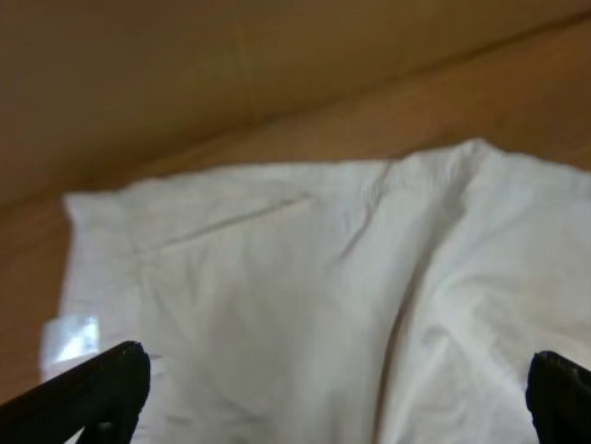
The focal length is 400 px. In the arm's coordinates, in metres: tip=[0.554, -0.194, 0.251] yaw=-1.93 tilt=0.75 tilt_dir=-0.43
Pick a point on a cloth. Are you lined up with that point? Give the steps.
Cloth: pixel (341, 296)
Going straight down, the gripper lands at: (320, 349)
Gap right in the picture ~ 0.018 m
Gap up in the picture ~ 0.044 m
Picture right, in the arm's axes = (cos(yaw), sin(yaw)) = (cos(-1.93), sin(-1.93)) = (-0.352, -0.936)
Picture up, in the arm's axes = (-sin(yaw), cos(yaw)) = (0.936, -0.352)
Move = gap right * picture right + gap up * picture up = 0.018 * (-0.352, -0.936) + 0.044 * (0.936, -0.352) = (0.035, -0.032) m
New position = tip + move = (0.554, -0.194) + (0.035, -0.032) = (0.589, -0.226) m
Length of the move = sqrt(0.035**2 + (-0.032)**2) = 0.047 m
Lined up (within 0.02 m)? 0.047 >= 0.02, so no
